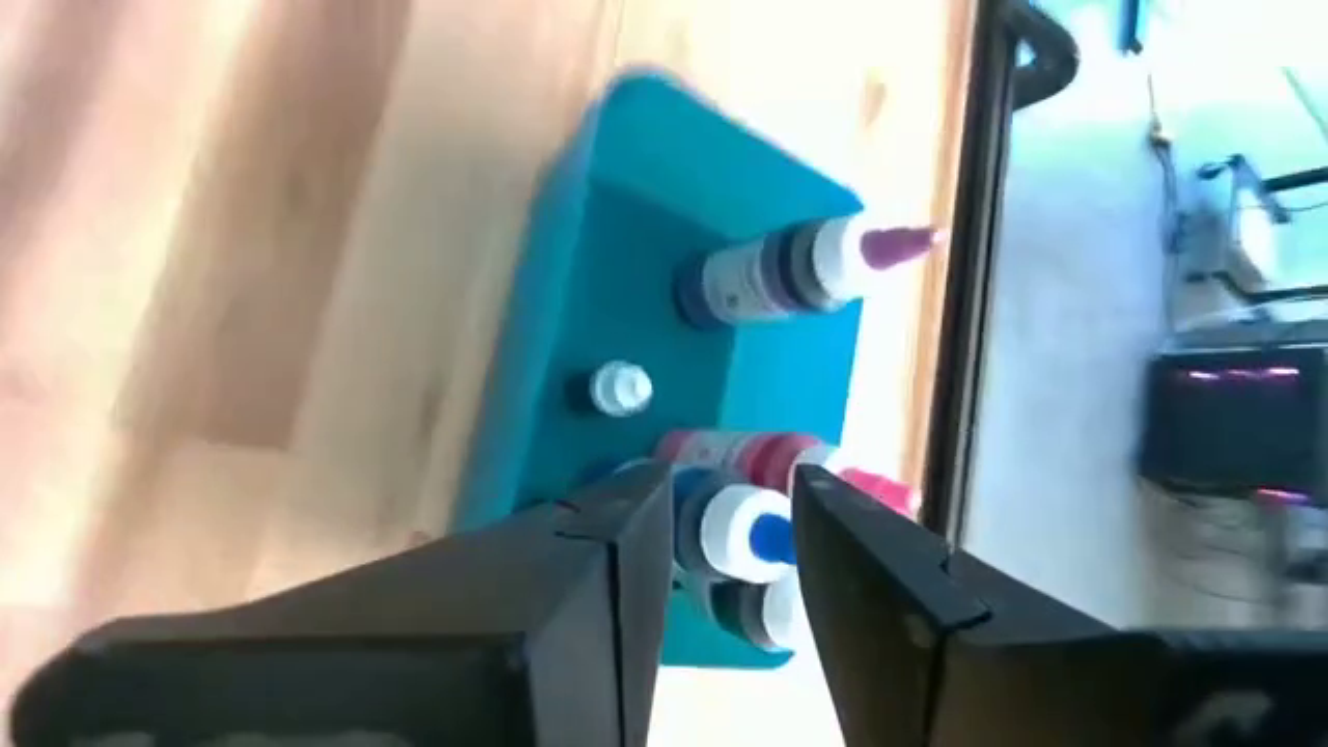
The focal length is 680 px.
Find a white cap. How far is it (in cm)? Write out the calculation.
Pixel: (619, 382)
Opposite edges: (590, 389), (652, 389)
Size in the image = 652 - 590 = 62 px
Actual size ≈ 2.3 cm
Distance from the camera = focal length * actual size / size in the image = 680 * 2.3 / 62 = 25.2 cm
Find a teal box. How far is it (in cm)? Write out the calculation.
Pixel: (667, 185)
Opposite edges: (513, 290), (849, 375)
Size in the image = sqrt((849 - 513)^2 + (375 - 290)^2) = 347 px
Actual size ≈ 14.1 cm
Distance from the camera = focal length * actual size / size in the image = 680 * 14.1 / 347 = 27.6 cm
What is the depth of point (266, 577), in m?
0.209
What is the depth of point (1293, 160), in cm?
274.8
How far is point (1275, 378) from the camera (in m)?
2.035
